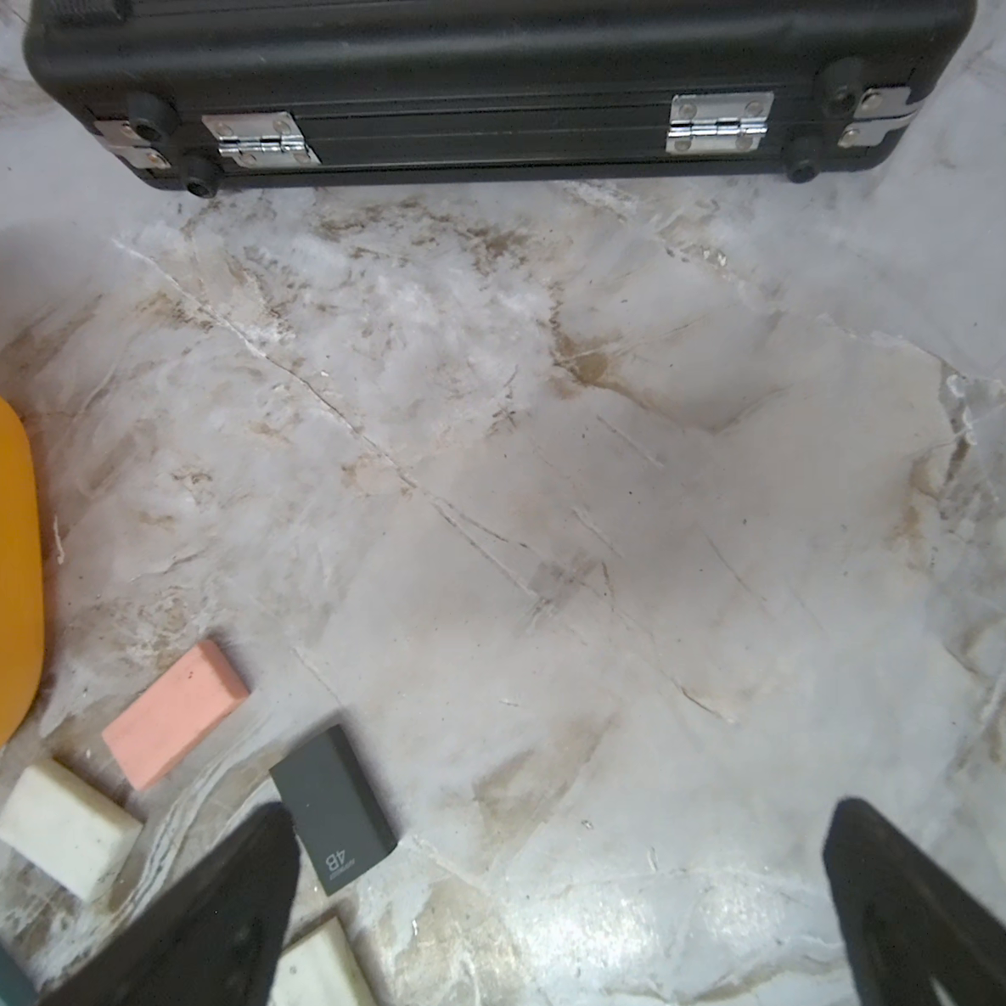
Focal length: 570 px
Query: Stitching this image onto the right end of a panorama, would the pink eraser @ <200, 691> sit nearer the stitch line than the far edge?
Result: Yes
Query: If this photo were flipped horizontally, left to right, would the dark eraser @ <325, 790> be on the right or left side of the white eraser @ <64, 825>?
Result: Left
